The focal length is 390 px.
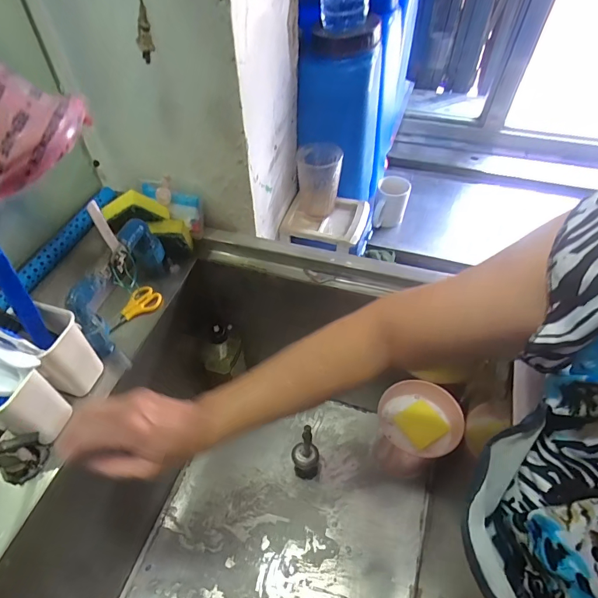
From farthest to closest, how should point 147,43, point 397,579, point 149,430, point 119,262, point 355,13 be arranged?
point 355,13 → point 397,579 → point 119,262 → point 147,43 → point 149,430

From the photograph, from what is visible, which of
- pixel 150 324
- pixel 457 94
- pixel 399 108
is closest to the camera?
pixel 150 324

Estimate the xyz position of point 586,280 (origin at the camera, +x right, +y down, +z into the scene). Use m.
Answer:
(0.161, -0.008, 0.234)

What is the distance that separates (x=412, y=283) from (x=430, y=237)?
540mm

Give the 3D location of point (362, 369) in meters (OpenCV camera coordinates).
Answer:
(0.060, 0.070, 0.375)

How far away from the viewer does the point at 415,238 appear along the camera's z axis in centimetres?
110.8

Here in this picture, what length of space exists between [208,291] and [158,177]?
0.663ft

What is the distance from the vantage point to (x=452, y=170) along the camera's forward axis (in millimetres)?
1381

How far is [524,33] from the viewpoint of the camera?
59.12 inches

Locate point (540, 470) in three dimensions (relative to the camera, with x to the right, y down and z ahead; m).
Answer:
(0.169, 0.123, 0.274)

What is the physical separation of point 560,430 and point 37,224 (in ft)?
2.213

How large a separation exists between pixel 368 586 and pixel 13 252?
83.8 centimetres

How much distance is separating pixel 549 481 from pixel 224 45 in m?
0.544

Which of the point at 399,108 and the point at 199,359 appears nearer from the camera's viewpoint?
the point at 199,359

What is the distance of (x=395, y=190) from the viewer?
107.2cm

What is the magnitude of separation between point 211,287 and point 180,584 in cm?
57.3

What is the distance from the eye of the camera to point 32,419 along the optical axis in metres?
0.418

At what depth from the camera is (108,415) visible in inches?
12.86

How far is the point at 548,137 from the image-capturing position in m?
1.426

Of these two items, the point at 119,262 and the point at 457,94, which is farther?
the point at 457,94

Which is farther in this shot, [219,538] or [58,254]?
[219,538]

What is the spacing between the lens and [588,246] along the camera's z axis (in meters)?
0.236

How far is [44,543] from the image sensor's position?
26.94 inches
